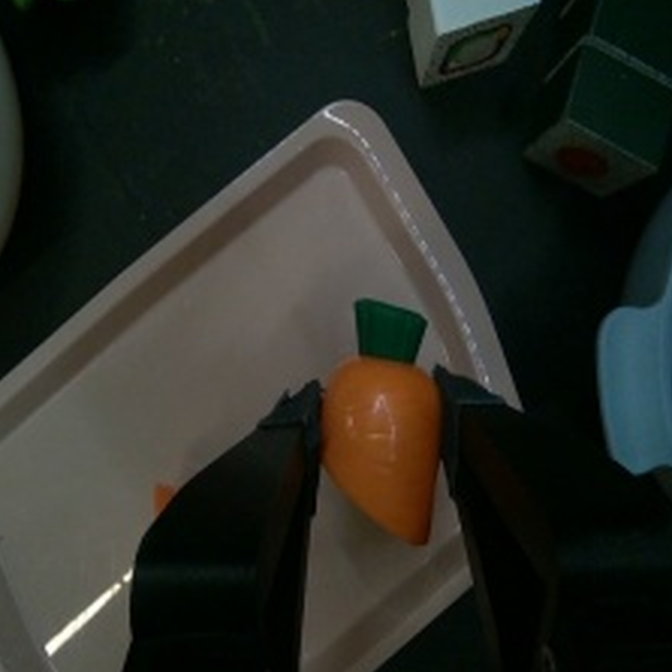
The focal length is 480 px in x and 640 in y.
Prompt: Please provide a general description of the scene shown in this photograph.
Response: A black two-fingered gripper holds an orange toy carrot with a green top above a pale, shallow tray. The tray rests on a dark surface, and a small orange item is partly visible behind the left finger. Box-like objects appear at the upper right, and a light blue object is at the right edge.

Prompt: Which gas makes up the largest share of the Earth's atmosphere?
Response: Nitrogen makes up the largest share of the Earth's atmosphere.

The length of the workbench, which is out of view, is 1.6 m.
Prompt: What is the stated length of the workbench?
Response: The stated length of the workbench is 1.6 m.

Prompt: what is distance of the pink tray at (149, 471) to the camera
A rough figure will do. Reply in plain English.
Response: Along the camera's viewing axis, the pink tray at (149, 471) is 7 inches out.

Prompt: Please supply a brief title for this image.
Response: Gripper Holding a Toy Carrot

